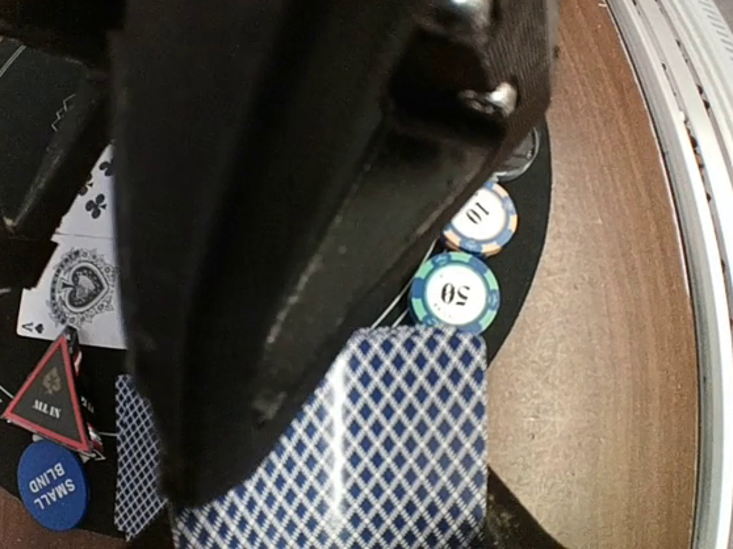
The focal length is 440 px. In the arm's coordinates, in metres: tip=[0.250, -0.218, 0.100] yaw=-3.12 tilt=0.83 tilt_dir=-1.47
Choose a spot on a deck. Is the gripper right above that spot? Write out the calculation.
Deck: at (368, 444)
Where the gripper would land: (344, 475)
Error right in the picture ≈ 0.006 m
Error up in the picture ≈ 0.009 m
Picture right, in the arm's axes = (cos(yaw), sin(yaw)) = (cos(-3.12), sin(-3.12)) = (-1.000, -0.022)
Picture up, in the arm's axes = (-sin(yaw), cos(yaw)) = (0.022, -1.000)
Move = error right × picture right + error up × picture up = 0.006 × (-1.000, -0.022) + 0.009 × (0.022, -1.000) = (-0.006, -0.009) m
Target = tip + move = (0.250, -0.218) + (-0.006, -0.009) = (0.244, -0.227) m
Length of the move = √((-0.006)² + (-0.009)²) = 0.011 m
Lined up (within 0.02 m)? 0.011 < 0.02, so yes
